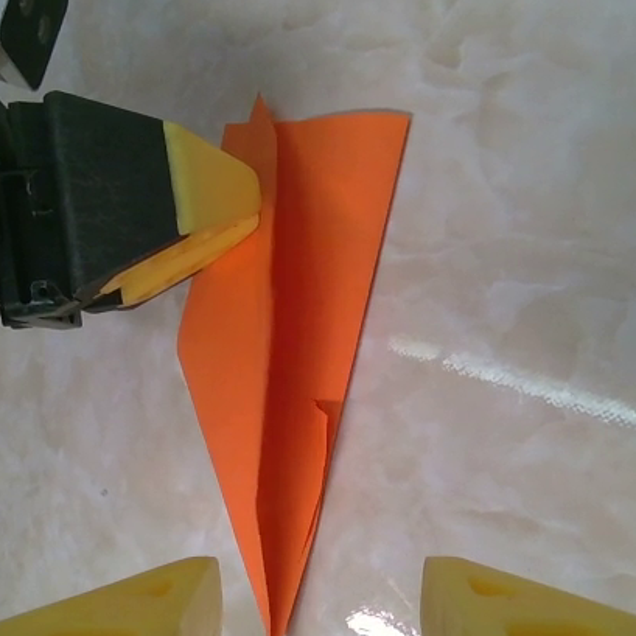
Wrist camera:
[request] Measure the gap from the fingertips to the paper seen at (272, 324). Measure in meters.
[reply] 0.144
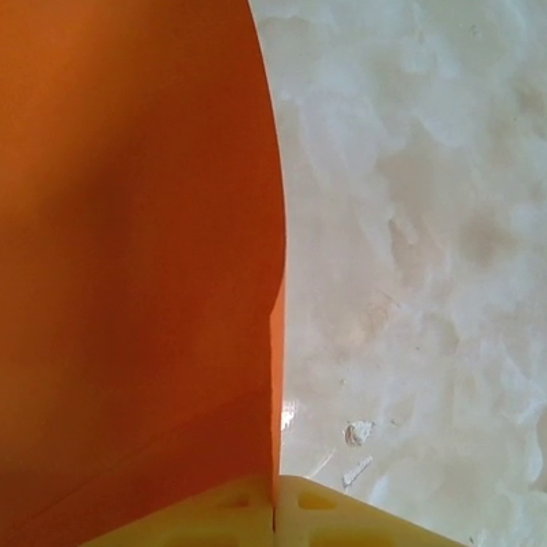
[request] Measure the gap from the fingertips to the orange paper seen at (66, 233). Measure in meters.
[reply] 0.064
